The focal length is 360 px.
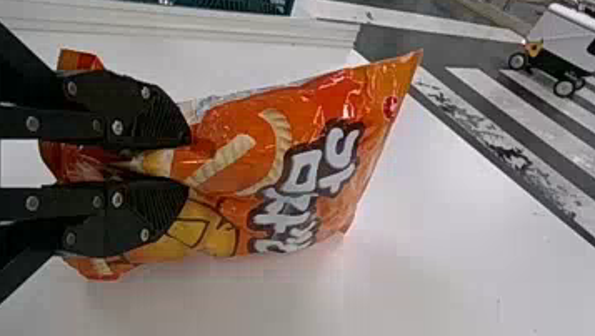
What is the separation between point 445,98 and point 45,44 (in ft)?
8.901

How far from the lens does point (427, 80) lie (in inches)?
114.31

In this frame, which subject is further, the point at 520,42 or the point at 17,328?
the point at 520,42

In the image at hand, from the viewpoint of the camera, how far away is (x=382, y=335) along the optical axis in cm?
26.9

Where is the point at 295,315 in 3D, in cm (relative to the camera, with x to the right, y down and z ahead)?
(-0.1, 10.6, 26.1)

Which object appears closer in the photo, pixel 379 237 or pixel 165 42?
pixel 379 237

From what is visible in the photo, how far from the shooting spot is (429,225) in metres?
0.378

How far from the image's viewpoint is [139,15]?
1.603 feet

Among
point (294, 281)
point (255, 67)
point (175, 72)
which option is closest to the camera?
point (294, 281)

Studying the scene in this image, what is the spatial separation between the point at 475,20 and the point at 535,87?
92.87 inches

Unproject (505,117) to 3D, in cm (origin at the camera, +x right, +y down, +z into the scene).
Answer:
(163.5, -40.0, 279.9)

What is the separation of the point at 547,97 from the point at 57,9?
4.237 metres

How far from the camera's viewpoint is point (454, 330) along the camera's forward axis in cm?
29.1

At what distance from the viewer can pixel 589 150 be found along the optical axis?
2799 millimetres

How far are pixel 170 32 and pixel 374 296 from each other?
45.2cm

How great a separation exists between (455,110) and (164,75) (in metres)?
2.540

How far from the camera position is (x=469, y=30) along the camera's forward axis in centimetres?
482.0

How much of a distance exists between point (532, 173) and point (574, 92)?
2187mm

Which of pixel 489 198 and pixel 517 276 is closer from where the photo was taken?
pixel 517 276

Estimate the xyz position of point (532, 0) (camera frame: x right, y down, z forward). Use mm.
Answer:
(4732, -3378, 7102)

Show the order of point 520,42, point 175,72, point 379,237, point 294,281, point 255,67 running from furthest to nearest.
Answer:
point 520,42 → point 255,67 → point 175,72 → point 379,237 → point 294,281

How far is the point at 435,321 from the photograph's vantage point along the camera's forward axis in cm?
29.2

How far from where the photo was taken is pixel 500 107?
294.6 cm
